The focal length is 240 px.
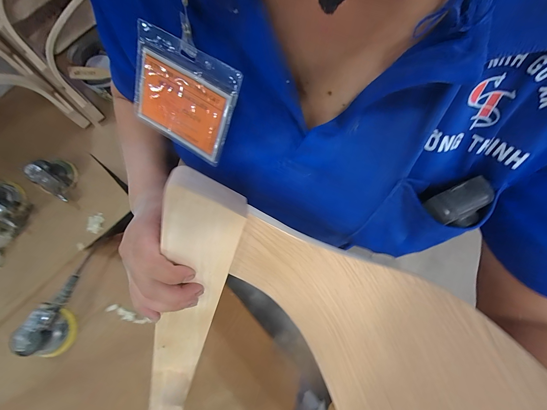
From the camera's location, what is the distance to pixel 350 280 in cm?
24.1

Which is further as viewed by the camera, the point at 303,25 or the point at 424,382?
the point at 424,382

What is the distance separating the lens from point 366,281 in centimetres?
23.7

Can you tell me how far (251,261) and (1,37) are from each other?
99.4cm

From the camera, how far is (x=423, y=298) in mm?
217

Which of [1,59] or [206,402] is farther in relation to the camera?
[1,59]

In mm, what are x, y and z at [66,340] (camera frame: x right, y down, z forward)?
(-531, 349, 628)

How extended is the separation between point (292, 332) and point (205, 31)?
1314mm

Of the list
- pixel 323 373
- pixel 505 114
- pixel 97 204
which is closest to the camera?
pixel 505 114

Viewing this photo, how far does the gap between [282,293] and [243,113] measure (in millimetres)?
181

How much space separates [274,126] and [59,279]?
792 mm

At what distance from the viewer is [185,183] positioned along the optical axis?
0.171m

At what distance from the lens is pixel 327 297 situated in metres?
0.248

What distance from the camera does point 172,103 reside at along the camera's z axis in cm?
22.0

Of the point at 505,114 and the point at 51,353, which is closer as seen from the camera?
the point at 505,114

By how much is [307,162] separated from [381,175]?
59mm

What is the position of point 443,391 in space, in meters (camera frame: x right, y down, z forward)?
(0.135, 0.148, 0.194)

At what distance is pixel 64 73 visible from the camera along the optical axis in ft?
2.494

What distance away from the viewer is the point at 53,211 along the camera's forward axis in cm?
77.7

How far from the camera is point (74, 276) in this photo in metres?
0.624

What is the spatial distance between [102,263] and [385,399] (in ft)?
2.414

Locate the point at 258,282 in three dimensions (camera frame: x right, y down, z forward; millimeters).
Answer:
(-16, 80, 252)

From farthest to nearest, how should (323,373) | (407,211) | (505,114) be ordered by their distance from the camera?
1. (323,373)
2. (407,211)
3. (505,114)
